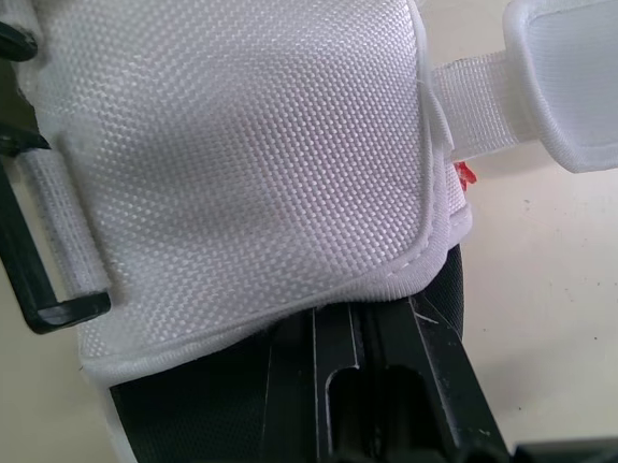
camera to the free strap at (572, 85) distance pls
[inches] 3.4
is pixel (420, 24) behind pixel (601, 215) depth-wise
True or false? False.
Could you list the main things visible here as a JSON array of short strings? ["white woven fabric item", "white strap with a padded tab", "black buckle-like frame", "small red piece", "black gripper", "pale surface"]
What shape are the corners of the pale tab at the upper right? Rounded corners
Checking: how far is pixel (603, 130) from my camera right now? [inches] 3.4
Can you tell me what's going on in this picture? A close-up shows a white woven fabric item with stitched edges, straps and a black buckle-like frame, lying on a pale surface. A black gripper reaches in from the bottom, with its far end hidden by the fabric. A bit of red peeks out near the fabric's right edge.
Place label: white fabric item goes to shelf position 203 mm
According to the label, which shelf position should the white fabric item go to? It should go to shelf position 203 mm.
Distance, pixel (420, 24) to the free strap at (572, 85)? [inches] 1.3
